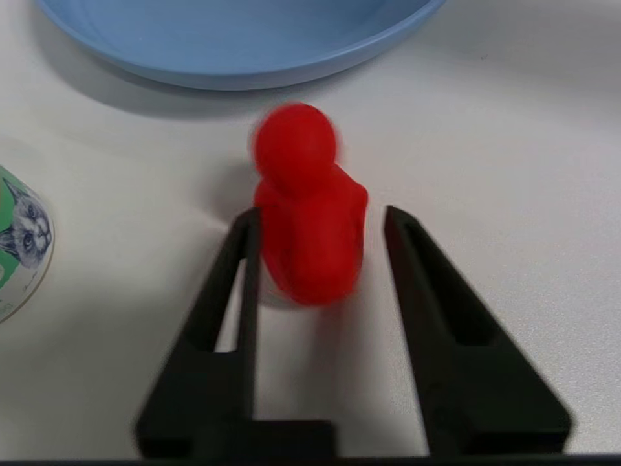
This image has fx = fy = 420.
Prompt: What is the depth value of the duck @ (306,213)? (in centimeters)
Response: ~11.0cm.

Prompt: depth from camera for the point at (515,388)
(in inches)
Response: ~2.6in.

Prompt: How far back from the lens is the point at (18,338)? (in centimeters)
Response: ~13.4cm.

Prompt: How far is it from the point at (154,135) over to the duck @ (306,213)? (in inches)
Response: ~3.5in.

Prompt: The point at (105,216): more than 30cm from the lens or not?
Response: No.

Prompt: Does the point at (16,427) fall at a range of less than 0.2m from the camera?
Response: Yes.

